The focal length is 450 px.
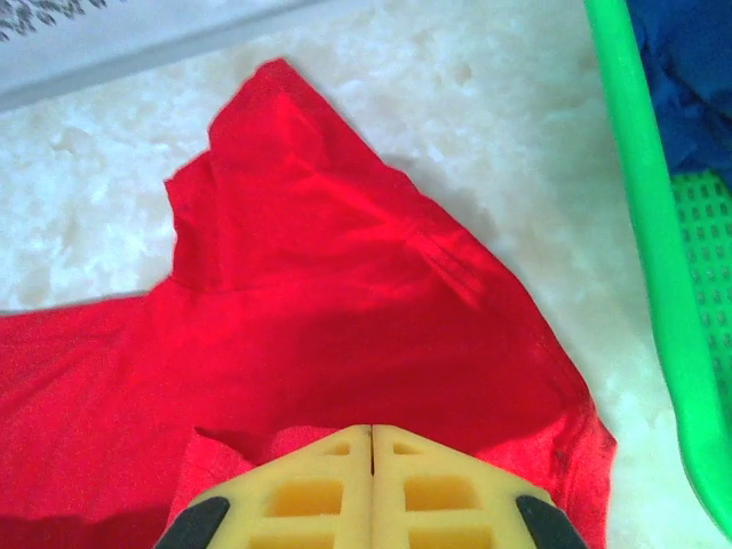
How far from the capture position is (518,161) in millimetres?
288

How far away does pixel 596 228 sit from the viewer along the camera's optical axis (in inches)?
10.36

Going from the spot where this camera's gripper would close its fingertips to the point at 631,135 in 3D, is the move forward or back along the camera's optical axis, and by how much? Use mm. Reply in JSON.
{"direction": "forward", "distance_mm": 79}

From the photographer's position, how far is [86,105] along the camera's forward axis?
43.0cm

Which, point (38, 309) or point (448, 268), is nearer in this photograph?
point (448, 268)

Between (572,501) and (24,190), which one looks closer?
(572,501)

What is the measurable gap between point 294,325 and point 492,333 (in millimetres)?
129

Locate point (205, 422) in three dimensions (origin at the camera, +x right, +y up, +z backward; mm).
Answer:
(-110, -98, -305)

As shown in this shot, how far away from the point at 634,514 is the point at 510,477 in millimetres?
211

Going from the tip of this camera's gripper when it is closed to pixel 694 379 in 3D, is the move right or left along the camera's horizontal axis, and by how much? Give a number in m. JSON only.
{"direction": "right", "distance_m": 0.109}

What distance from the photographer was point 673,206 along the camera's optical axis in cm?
16.4

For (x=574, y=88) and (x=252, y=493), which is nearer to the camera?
(x=252, y=493)

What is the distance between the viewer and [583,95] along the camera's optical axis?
285 millimetres

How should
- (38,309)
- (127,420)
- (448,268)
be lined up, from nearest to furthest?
(448,268), (127,420), (38,309)

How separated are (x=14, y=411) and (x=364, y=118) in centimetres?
36.1

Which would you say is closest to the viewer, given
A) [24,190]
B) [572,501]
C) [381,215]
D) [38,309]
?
[572,501]

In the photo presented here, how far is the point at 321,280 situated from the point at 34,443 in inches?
10.28

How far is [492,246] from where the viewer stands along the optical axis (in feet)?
0.916

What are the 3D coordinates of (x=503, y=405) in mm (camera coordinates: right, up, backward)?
(76, -69, -247)

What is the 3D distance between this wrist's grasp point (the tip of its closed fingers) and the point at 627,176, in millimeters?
148

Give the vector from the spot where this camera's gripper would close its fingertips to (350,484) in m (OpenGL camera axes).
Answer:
(-0.003, 0.004, 0.026)

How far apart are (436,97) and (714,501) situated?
10.71 inches

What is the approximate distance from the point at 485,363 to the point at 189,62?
0.363 m

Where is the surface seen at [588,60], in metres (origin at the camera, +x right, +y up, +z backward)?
(0.145, 0.143, -0.290)

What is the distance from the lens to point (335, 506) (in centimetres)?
7.1

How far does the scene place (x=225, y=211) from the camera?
339mm

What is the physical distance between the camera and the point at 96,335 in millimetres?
353
